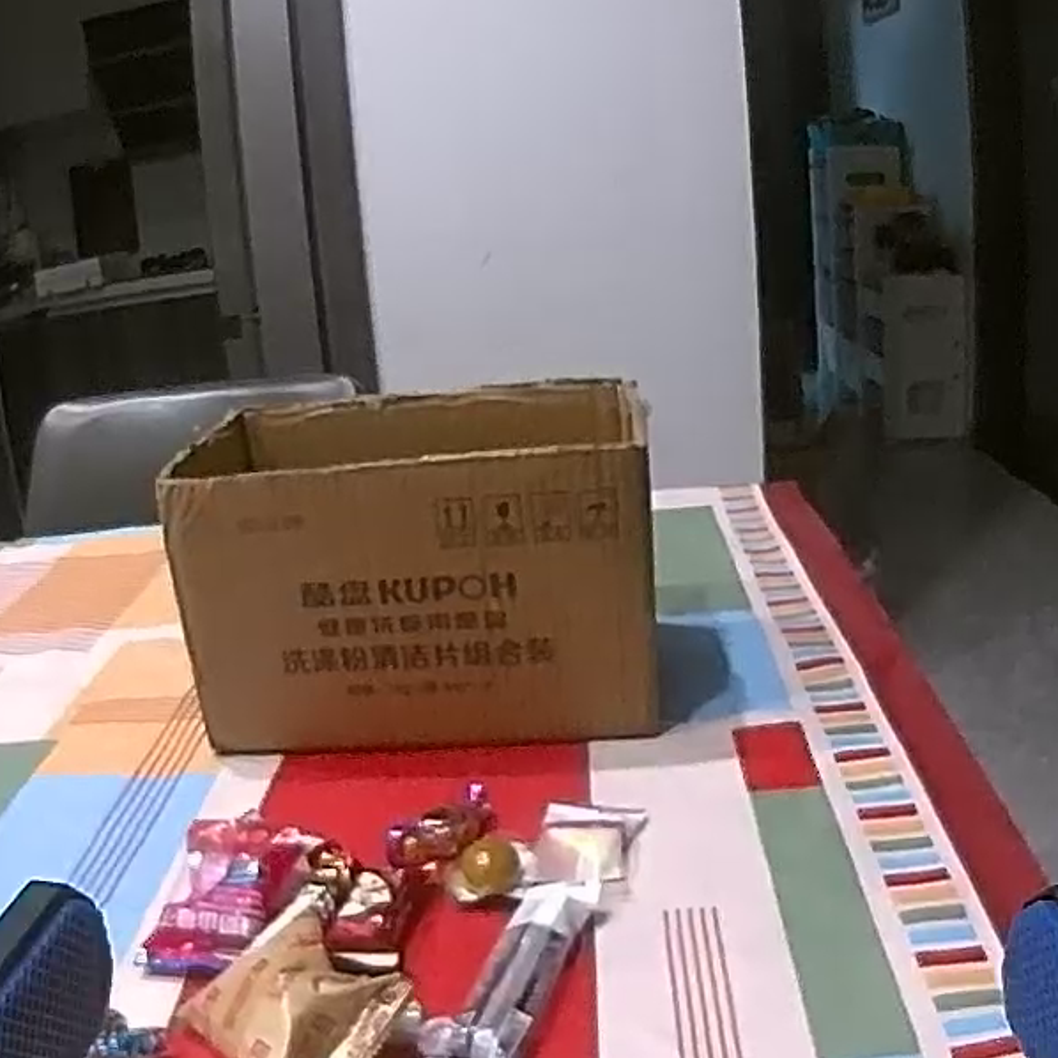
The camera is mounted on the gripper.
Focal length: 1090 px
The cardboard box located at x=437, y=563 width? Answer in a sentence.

The cardboard box located at x=437, y=563 has a width of 23.1 centimetres.

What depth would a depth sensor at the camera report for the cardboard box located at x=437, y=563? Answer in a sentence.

From the lens, the cardboard box located at x=437, y=563 is about 50.5 centimetres away.

